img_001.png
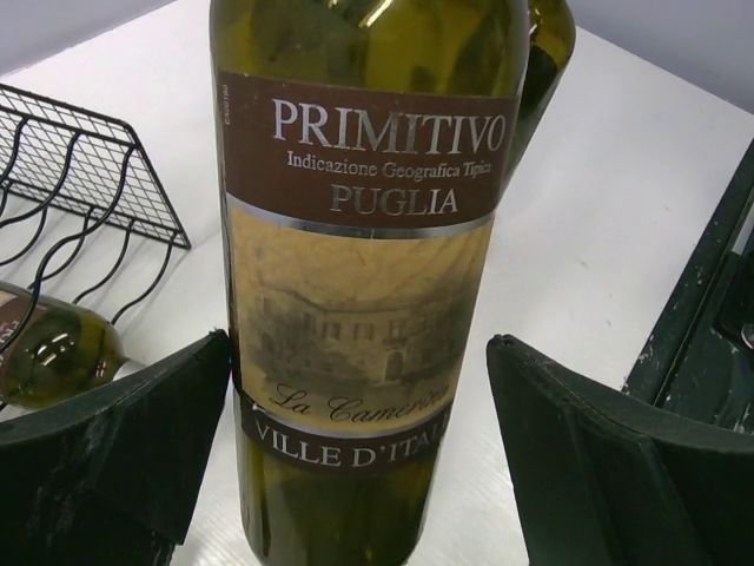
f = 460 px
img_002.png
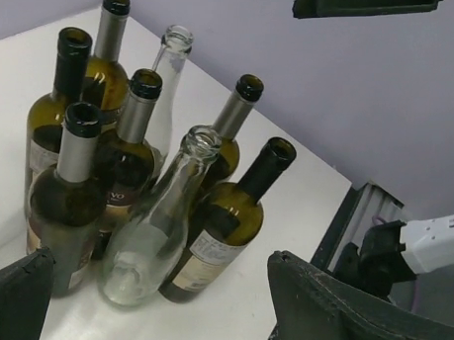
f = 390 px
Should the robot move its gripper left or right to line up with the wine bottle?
left

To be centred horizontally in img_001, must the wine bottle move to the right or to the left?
left

